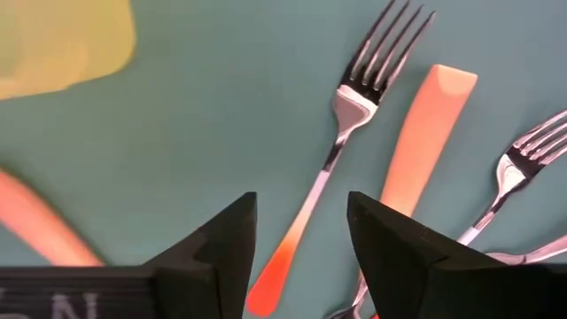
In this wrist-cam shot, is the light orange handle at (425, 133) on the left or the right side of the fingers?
right

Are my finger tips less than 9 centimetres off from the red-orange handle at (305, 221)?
yes

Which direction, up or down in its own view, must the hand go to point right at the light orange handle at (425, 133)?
up

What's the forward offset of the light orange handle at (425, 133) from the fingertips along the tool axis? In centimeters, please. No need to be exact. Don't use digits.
three centimetres

